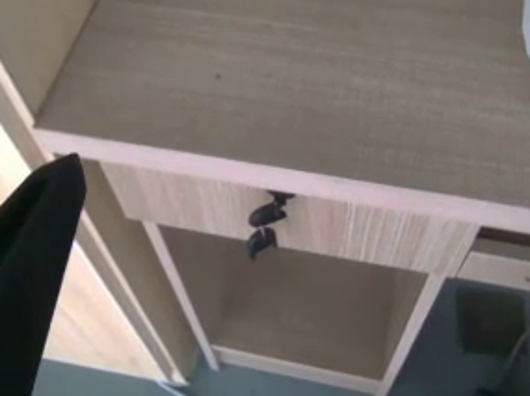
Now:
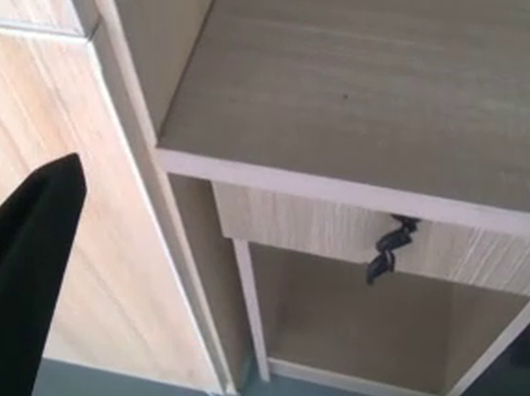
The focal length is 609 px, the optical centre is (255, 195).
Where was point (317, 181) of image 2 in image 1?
[178, 155]
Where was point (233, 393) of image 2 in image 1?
[181, 381]
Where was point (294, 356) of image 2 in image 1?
[238, 343]
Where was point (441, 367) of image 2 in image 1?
[381, 352]
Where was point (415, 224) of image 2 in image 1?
[286, 198]
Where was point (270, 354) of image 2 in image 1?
[213, 341]
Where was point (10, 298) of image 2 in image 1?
on the gripper
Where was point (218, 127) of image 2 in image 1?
[89, 106]
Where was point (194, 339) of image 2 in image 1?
[123, 324]
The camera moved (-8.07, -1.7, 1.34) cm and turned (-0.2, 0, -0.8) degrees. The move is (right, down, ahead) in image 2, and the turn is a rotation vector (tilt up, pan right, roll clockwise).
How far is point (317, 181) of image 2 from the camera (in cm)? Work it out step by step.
Match in image 1: (178, 155)
Lens distortion: small
Corrected for the turn = (178, 155) rotated by (0.2, 0, 0.8) degrees = (179, 152)
Parallax in x = 179 - 317 = -138 px
Pixels from centre = 179 - 255 = -76 px
Depth = (focal length * move right - pixels from centre * move ahead) / parallax = (609 * (-8.07) - (-76) * 1.34) / (-138) = (-4914.63 - (-101.84)) / (-138) = -4812.79 / (-138) = 34.9 cm
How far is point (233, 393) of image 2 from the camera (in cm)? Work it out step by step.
Match in image 1: (181, 381)
Lens distortion: small
Corrected for the turn = (181, 381) rotated by (0.2, 0, 0.8) degrees = (179, 378)
Parallax in x = 179 - 233 = -54 px
Pixels from centre = 179 - 255 = -76 px
Depth = (focal length * move right - pixels from centre * move ahead) / parallax = (609 * (-8.07) - (-76) * 1.34) / (-54) = (-4914.63 - (-101.84)) / (-54) = -4812.79 / (-54) = 89.1 cm
